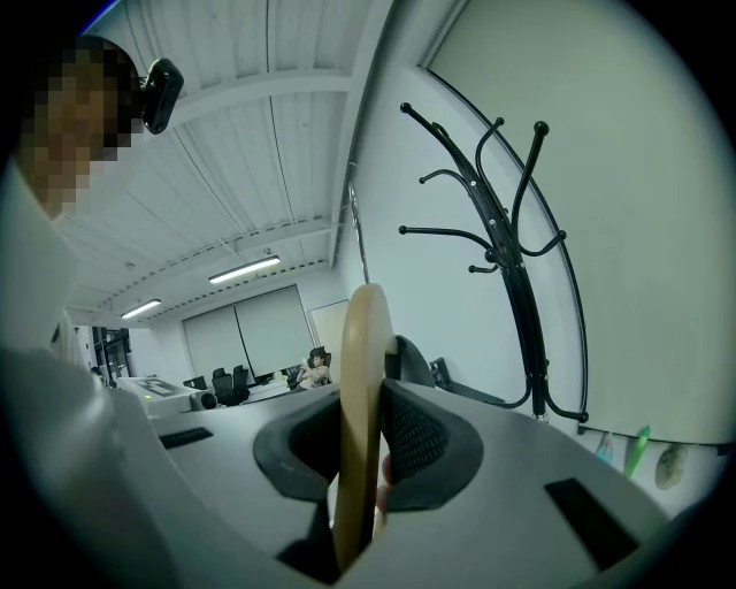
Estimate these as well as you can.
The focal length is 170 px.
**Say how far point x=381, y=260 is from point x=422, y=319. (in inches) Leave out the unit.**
28.2

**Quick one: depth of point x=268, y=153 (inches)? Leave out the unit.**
46.6

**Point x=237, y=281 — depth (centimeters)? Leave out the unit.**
359.2

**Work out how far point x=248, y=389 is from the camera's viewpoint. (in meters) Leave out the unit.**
3.409

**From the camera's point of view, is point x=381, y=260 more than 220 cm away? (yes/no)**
No

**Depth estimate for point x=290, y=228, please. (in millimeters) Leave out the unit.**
2393

